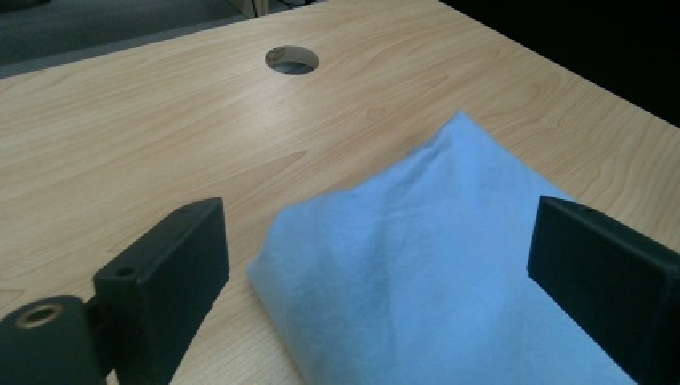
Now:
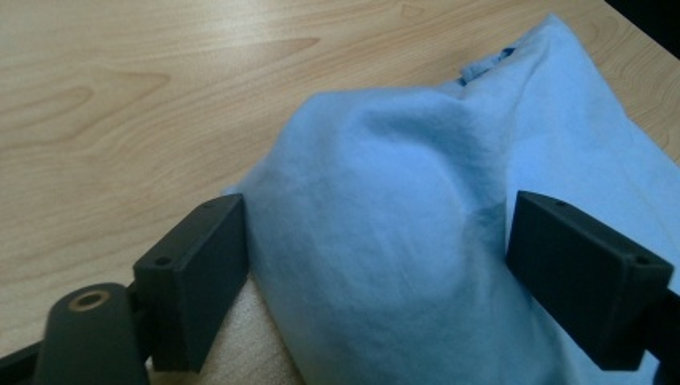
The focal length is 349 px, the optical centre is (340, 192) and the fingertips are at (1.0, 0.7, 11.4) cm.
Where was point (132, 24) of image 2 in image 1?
[190, 168]
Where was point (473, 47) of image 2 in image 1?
[424, 129]
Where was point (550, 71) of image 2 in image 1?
[454, 155]
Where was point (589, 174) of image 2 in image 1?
[478, 224]
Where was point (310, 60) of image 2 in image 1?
[300, 168]
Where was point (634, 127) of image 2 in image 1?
[537, 178]
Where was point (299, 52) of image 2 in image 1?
[292, 164]
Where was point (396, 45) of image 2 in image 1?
[363, 143]
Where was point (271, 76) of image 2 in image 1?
[275, 184]
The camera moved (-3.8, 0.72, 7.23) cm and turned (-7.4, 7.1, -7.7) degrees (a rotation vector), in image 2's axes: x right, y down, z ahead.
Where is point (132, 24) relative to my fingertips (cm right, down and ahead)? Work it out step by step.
Same point in image 1: (190, 168)
Lens distortion: small
Without the rotation = (190, 168) rotated by (7.4, -7.1, 7.7) degrees = (140, 94)
Shift in y = 94 - 24 = 70 px
Pixels from centre = 94 - 192 = -98 px
Depth = (focal length · move down - pixels from centre · move ahead) / shift = (349 · 0.72 - (-98) · 7.23) / 70 = (251.28 - (-708.54)) / 70 = 959.82 / 70 = 13.7 cm
Right of the camera ≈ -8.3 cm
Down from the camera ≈ -6.7 cm
Offset = (right, down, depth) - fingertips = (-8.3, -6.7, 13.7) - (1.0, 0.7, 11.4) = (-9.3, -7.4, 2.3) cm
Would the fingertips close on that exact spot? no
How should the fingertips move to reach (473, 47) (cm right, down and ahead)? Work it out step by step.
Same point in image 1: (424, 129)
Lens distortion: small
Without the rotation = (424, 129) rotated by (7.4, -7.1, 7.7) degrees = (392, 92)
Shift in x = 392 - 473 = -81 px
Pixels from centre = 392 - 340 = 52 px
Depth = (focal length · move right - pixels from centre · move ahead) / shift = (349 · (-3.8) - 52 · 7.23) / (-81) = (-1326.2 - 375.96) / (-81) = -1702.16 / (-81) = 21.0 cm
Right of the camera = (x - centre x) · depth / focal length = (473 - 340) · 21.0 / 349 = 8.0 cm
Down from the camera = (y - centre y) · depth / focal length = (47 - 192) · 21.0 / 349 = -8.7 cm
Offset = (right, down, depth) - fingertips = (8.0, -8.7, 21.0) - (1.0, 0.7, 11.4) = (7.0, -9.4, 9.6) cm
Would the fingertips close on that exact spot? no
